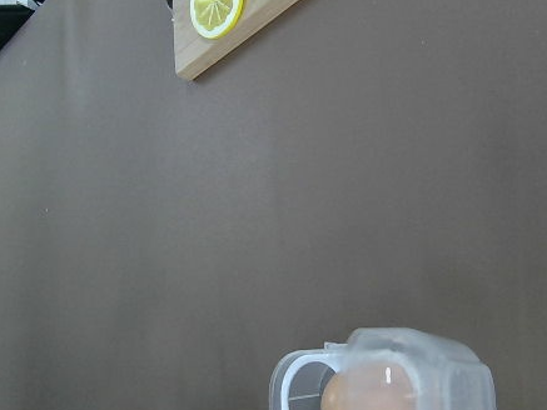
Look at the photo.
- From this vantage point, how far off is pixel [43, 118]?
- I'd say 76 cm.
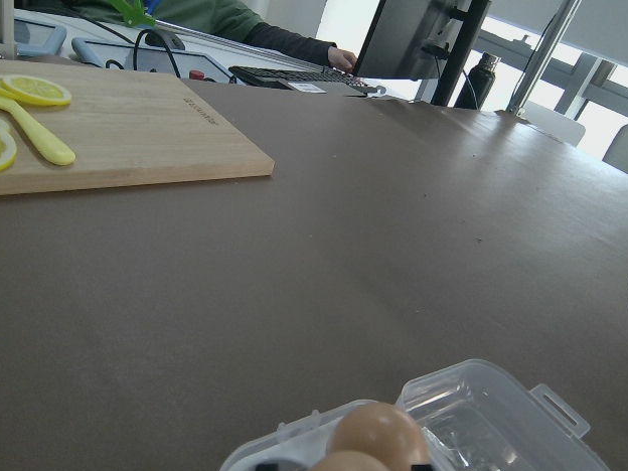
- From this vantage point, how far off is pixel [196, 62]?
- I'd say 102 cm.
